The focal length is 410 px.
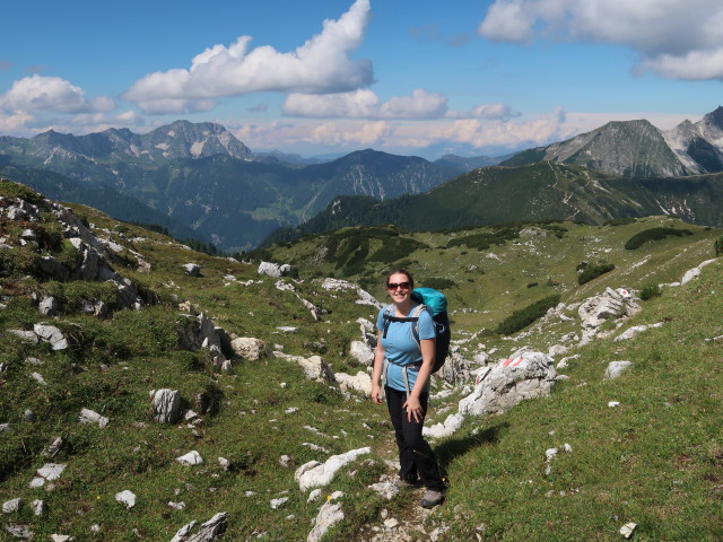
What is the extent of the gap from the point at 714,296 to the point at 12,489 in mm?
24637

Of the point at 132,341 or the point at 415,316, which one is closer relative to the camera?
the point at 415,316

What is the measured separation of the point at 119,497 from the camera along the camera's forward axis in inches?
388

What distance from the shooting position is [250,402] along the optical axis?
1588cm

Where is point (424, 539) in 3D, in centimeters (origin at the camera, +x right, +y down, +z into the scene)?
(113, 485, 743)

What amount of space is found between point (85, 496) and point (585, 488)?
35.9ft

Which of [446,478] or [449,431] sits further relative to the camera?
[449,431]

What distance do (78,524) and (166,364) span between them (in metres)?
7.17

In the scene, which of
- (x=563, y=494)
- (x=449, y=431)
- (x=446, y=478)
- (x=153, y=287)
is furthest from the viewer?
(x=153, y=287)

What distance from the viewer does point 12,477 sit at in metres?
9.70

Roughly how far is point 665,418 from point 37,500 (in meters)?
13.9

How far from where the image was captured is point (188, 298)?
2788 centimetres

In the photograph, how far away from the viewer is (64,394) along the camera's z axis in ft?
40.0

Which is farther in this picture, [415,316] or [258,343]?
[258,343]

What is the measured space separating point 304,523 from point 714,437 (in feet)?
27.2

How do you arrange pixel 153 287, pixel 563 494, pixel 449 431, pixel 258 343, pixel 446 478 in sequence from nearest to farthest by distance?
1. pixel 563 494
2. pixel 446 478
3. pixel 449 431
4. pixel 258 343
5. pixel 153 287

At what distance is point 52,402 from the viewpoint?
11773 millimetres

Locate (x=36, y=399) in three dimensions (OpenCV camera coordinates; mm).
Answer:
(-9136, 3607, 11578)

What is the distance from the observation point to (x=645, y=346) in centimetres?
1452

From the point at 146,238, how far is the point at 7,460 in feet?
207

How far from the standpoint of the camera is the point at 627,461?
7.96 meters

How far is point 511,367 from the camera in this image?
14.0m

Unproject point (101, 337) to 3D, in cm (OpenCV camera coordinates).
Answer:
(-960, 244, 1518)
